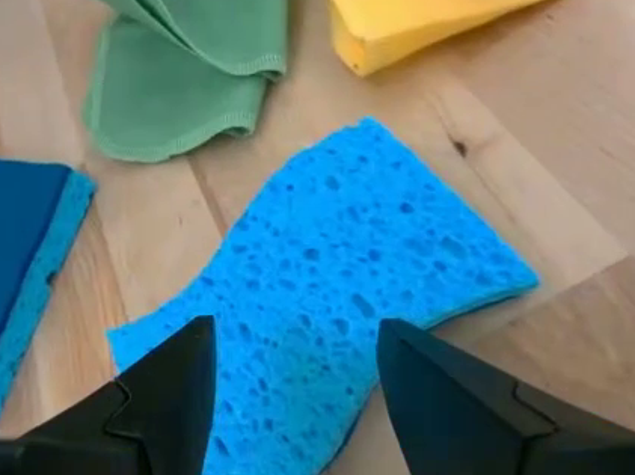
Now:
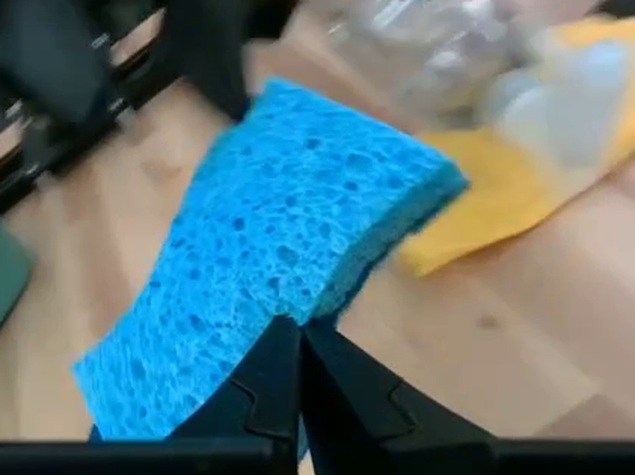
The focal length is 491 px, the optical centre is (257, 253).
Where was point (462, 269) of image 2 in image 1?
[436, 67]
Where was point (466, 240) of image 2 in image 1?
[447, 14]
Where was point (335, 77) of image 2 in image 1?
out of view
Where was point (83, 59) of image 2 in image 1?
out of view
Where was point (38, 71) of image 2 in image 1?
out of view
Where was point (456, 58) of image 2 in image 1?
out of view
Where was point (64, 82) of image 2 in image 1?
out of view
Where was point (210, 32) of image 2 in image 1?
out of view
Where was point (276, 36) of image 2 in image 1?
out of view
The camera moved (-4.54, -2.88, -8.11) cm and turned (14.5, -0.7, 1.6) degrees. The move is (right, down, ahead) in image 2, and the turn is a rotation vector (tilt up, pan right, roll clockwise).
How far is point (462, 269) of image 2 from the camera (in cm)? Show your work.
Match in image 1: (436, 67)
Lens distortion: small
Without the rotation = (436, 67) rotated by (-14.5, 0.7, -1.6) degrees = (428, 194)
Parallax in y = 194 − 269 = -75 px
Pixels from centre = 194 − 253 = -59 px
Depth = (focal length × move down − pixels from centre × move ahead) ÷ parallax = (491 × (-2.88) − (-59) × (-8.11)) ÷ (-75) = (-1414.08 − 478.49) ÷ (-75) = -1892.57 ÷ (-75) = 25.2 cm
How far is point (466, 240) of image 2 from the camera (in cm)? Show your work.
Match in image 1: (447, 14)
Lens distortion: small
Without the rotation = (447, 14) rotated by (-14.5, 0.7, -1.6) degrees = (433, 148)
Parallax in y = 148 − 240 = -92 px
Pixels from centre = 148 − 253 = -105 px
Depth = (focal length × move down − pixels from centre × move ahead) ÷ parallax = (491 × (-2.88) − (-105) × (-8.11)) ÷ (-92) = (-1414.08 − 851.55) ÷ (-92) = -2265.63 ÷ (-92) = 24.6 cm
